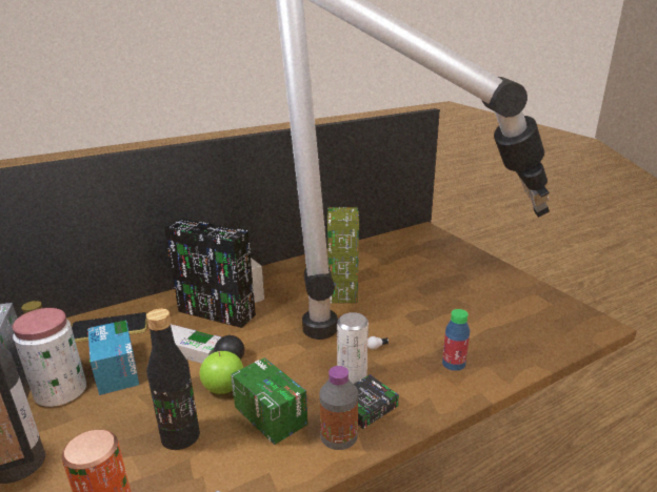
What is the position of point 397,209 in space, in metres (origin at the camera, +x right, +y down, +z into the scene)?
(0.199, -0.104, 1.579)

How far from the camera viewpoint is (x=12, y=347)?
0.94 metres

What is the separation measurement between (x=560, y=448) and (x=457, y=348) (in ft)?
3.19

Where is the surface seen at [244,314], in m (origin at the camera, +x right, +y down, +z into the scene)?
(-0.175, 0.145, 1.160)

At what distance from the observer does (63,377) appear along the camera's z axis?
3.075ft

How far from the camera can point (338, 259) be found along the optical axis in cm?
119.5

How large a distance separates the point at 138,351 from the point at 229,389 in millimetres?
249

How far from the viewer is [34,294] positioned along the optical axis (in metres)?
1.16

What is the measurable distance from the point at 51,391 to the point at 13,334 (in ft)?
0.38

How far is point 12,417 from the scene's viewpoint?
2.329ft

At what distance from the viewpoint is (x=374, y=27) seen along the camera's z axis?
863 mm

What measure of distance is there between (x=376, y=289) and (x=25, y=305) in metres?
0.71

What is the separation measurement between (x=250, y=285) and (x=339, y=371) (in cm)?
39.9

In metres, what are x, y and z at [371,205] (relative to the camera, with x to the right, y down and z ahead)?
(0.119, -0.112, 1.523)

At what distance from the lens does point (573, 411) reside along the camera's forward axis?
1.84 metres

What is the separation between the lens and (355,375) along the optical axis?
95.9 centimetres

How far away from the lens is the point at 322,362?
1.05m

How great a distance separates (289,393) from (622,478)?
50.03 inches
